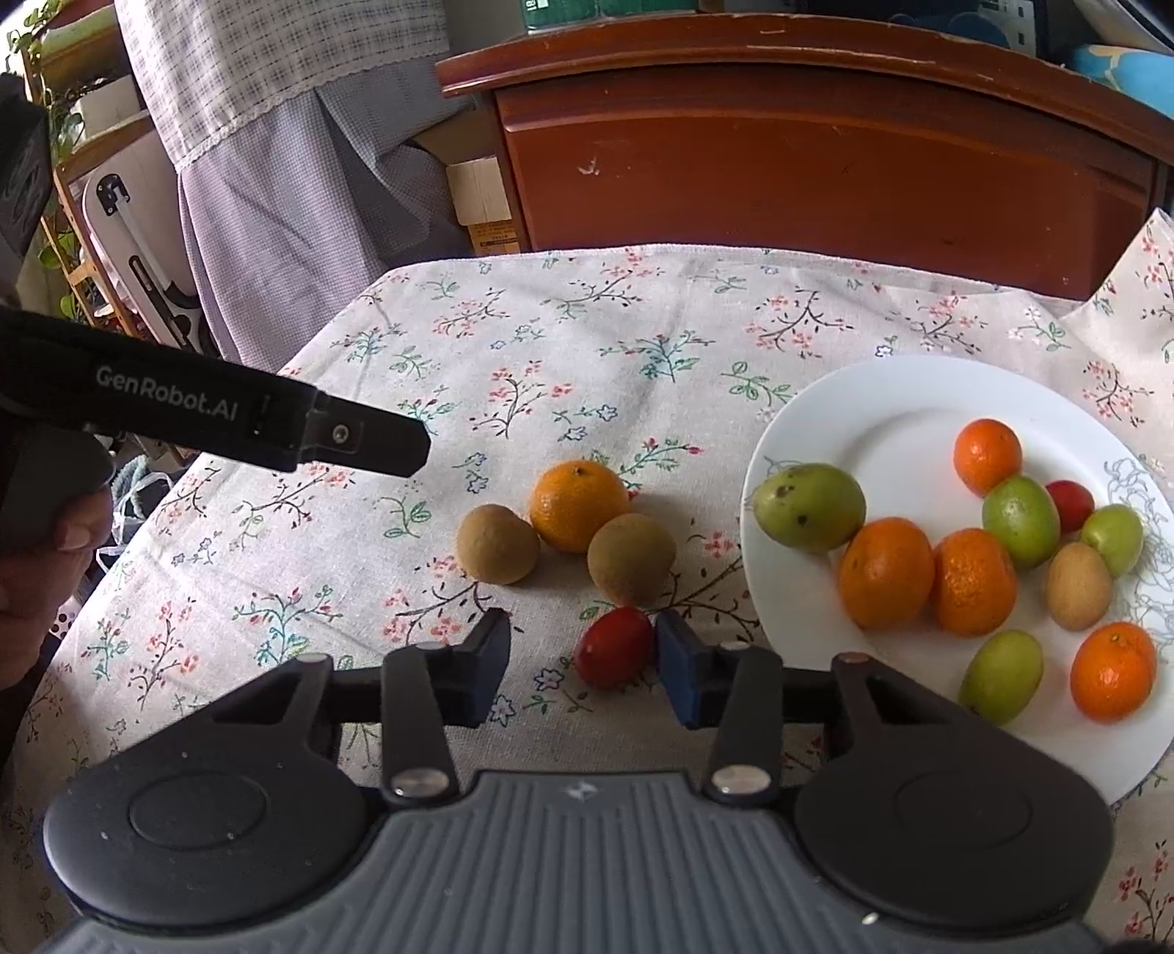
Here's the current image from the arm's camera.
### Is the width of the red cherry tomato near column 613, row 650 over 0.01 m? True or false?
true

### Seen from the wrist camera, is moving the small orange near column 577, row 498 toward the white plate near column 886, row 419 a move to the right or to the left?
right

### If the red cherry tomato near column 613, row 650 were picked up and set down at the white plate near column 886, row 419, which way would it have moved across the image: left or right?
right

### Tell me if the red cherry tomato near column 613, row 650 is up or down from the small orange near column 577, row 498 in this photo.
down

### The red cherry tomato near column 613, row 650 is the goal: which vertical direction on screen gets the white plate near column 886, row 419 there?
down

